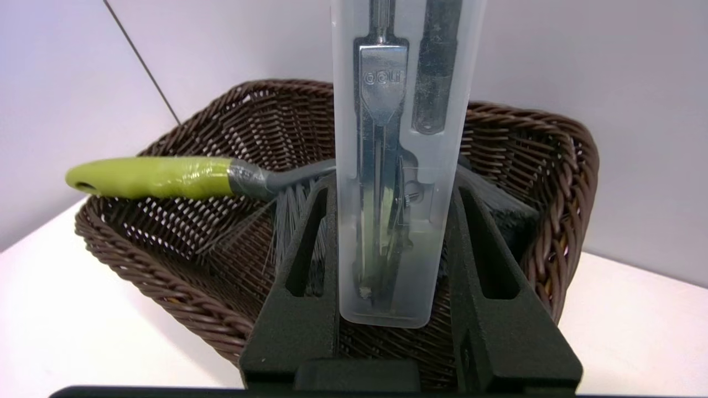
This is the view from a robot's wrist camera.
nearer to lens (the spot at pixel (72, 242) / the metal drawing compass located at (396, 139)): The metal drawing compass located at (396, 139).
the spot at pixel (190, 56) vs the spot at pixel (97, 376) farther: The spot at pixel (190, 56).
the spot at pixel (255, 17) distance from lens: 0.30 metres.
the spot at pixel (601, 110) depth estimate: 0.19 metres.
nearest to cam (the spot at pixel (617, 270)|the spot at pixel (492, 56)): The spot at pixel (492, 56).
